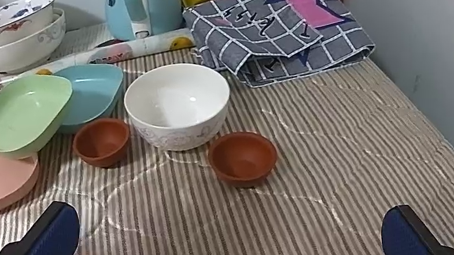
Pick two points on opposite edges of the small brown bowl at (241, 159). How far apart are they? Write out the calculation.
Actual span ≈ 7.1 cm
Opposite edges: (209, 159), (276, 159)
Span in pixels = 276 − 209 = 67 px
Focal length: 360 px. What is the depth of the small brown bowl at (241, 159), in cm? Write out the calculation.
Depth = focal length × actual span ÷ span in pixels = 360 × 7.1 ÷ 67 = 38.1 cm
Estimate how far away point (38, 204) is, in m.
0.351
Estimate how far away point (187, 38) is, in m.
0.591
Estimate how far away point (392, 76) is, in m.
0.688
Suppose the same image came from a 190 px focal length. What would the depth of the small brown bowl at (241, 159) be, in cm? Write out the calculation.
Depth = focal length × actual span ÷ span in pixels = 190 × 7.1 ÷ 67 = 20.1 cm
